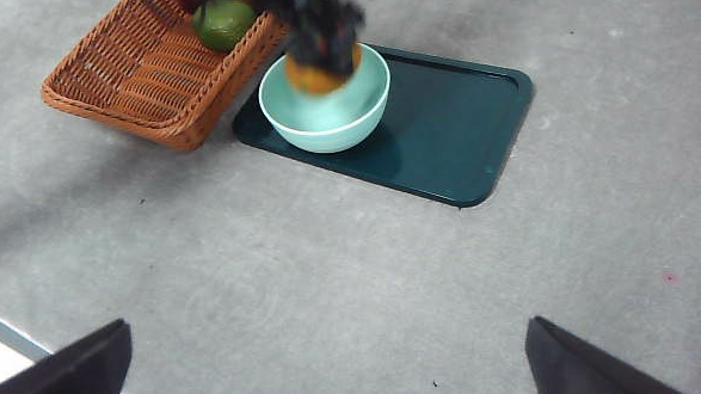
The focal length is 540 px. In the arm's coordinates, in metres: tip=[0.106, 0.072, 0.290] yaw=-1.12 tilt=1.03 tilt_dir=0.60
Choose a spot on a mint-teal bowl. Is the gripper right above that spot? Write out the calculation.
Mint-teal bowl: pixel (323, 117)
Spot straight below the gripper: below the picture
Gap right in the picture ≈ -0.065 m
Gap up in the picture ≈ 0.328 m
Picture right, in the arm's axes = (cos(yaw), sin(yaw)) = (cos(-1.12), sin(-1.12)) = (0.436, -0.900)
Picture up, in the arm's axes = (-sin(yaw), cos(yaw)) = (0.900, 0.436)
Move = gap right · picture right + gap up · picture up = -0.065 · (0.436, -0.900) + 0.328 · (0.900, 0.436) = (0.267, 0.202) m
New position = tip + move = (0.106, 0.072) + (0.267, 0.202) = (0.373, 0.274) m
Distance to move = √(0.267² + 0.202²) = 0.335 m
Lined up (within 0.02 m)? 0.335 ≥ 0.02, so no
